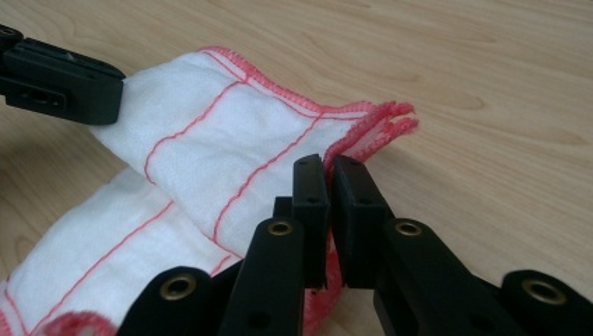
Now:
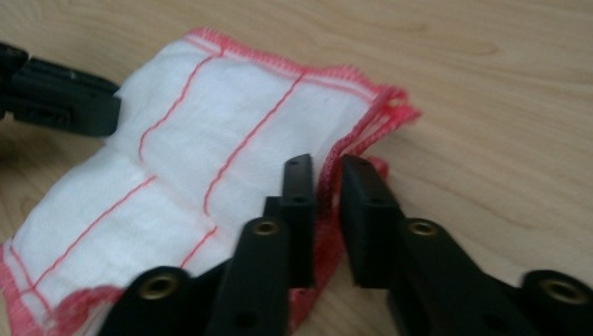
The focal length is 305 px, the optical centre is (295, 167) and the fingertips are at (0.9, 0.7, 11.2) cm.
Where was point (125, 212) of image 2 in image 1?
[121, 258]
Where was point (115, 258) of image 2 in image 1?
[111, 308]
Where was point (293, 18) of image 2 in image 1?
[291, 61]
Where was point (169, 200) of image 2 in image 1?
[168, 244]
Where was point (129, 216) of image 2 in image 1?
[125, 262]
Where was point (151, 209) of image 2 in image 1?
[147, 256]
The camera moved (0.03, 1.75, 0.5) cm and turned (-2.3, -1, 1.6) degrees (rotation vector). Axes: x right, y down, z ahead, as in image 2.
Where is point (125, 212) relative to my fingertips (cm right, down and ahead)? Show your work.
In image 1: (121, 258)
Lens distortion: small
With the camera's turn undone = (121, 258) rotated by (2.3, 1, -1.6) degrees = (132, 249)
Shift in y = 249 − 212 = 37 px
Pixels from centre = 249 − 167 = 82 px
Depth = (focal length × move down − pixels from centre × move ahead) / shift = (305 × 1.75 − 82 × 0.5) / 37 = (533.75 − 41) / 37 = 492.75 / 37 = 13.3 cm
Right of the camera = (x − centre x) × depth / focal length = (125 − 295) × 13.3 / 305 = -7.4 cm
Down from the camera = (y − centre y) × depth / focal length = (212 − 167) × 13.3 / 305 = 2.0 cm
Offset = (right, down, depth) − fingertips = (-7.4, 2.0, 13.3) − (0.9, 0.7, 11.2) = (-8.3, 1.3, 2.1) cm
Would the fingertips close on that exact spot? no
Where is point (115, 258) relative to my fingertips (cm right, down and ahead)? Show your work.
In image 1: (111, 308)
Lens distortion: small
With the camera's turn undone = (111, 308) rotated by (2.3, 1, -1.6) degrees = (125, 297)
Shift in y = 297 − 258 = 39 px
Pixels from centre = 297 − 167 = 130 px
Depth = (focal length × move down − pixels from centre × move ahead) / shift = (305 × 1.75 − 130 × 0.5) / 39 = (533.75 − 65) / 39 = 468.75 / 39 = 12.0 cm
Right of the camera = (x − centre x) × depth / focal length = (115 − 295) × 12.0 / 305 = -7.1 cm
Down from the camera = (y − centre y) × depth / focal length = (258 − 167) × 12.0 / 305 = 3.6 cm
Offset = (right, down, depth) − fingertips = (-7.1, 3.6, 12.0) − (0.9, 0.7, 11.2) = (-8.0, 2.9, 0.8) cm
Would the fingertips close on that exact spot? no
